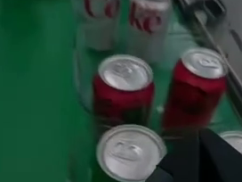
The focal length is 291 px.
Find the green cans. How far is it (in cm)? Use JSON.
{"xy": [130, 154], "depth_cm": 23.0}
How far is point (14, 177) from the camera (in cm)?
32.6
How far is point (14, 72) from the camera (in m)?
0.445
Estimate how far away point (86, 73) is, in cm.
46.8
